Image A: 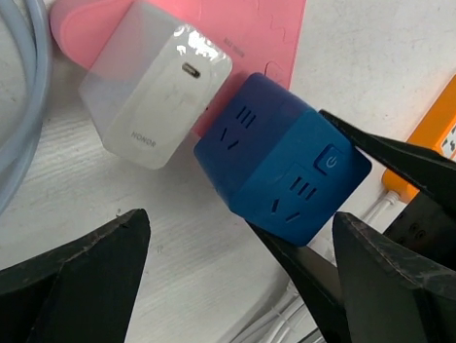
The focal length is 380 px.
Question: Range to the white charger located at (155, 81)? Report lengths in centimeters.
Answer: 14.9 centimetres.

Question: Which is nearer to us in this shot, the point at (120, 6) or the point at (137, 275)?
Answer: The point at (137, 275).

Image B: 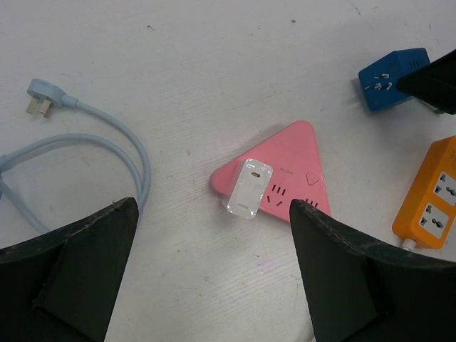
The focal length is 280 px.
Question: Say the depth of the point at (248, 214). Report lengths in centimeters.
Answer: 26.2 centimetres.

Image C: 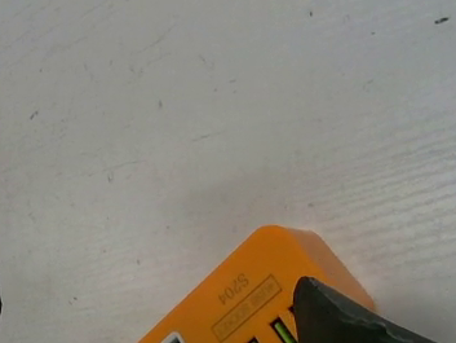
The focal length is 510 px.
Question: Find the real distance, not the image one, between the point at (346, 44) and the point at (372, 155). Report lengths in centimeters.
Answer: 4.7 centimetres.

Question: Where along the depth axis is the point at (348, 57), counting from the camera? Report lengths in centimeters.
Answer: 21.7 centimetres.

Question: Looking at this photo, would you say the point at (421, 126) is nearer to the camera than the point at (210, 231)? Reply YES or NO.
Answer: YES.

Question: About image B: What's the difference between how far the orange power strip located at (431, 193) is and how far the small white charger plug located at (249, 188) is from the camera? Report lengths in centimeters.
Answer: 9.4 centimetres.

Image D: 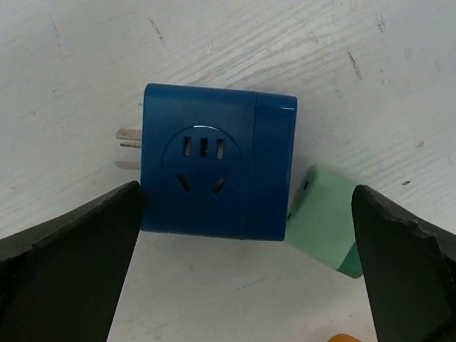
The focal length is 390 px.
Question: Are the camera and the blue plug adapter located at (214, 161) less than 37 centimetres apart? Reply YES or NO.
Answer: YES.

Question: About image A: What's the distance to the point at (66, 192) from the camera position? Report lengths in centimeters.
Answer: 22.5 centimetres.

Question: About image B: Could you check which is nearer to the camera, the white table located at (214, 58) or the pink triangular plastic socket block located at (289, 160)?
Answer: The pink triangular plastic socket block.

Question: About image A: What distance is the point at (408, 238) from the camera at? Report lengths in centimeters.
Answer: 19.9 centimetres.

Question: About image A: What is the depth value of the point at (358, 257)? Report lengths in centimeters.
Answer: 11.0 centimetres.

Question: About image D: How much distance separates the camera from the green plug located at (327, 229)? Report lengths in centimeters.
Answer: 18.6 centimetres.

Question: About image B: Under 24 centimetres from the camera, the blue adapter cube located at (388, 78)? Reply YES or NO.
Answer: NO.

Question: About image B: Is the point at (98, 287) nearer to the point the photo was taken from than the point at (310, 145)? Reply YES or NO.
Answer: YES.

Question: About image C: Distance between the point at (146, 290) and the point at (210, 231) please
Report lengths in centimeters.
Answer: 4.6 centimetres.

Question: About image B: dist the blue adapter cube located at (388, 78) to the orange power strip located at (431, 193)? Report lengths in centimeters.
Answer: 15.8 centimetres.

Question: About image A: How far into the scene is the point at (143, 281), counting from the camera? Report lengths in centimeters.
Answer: 27.5 centimetres.

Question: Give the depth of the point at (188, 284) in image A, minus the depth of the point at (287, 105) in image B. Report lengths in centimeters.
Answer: -8.2 centimetres.

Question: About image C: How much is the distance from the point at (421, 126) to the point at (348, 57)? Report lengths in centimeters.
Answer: 4.1 centimetres.

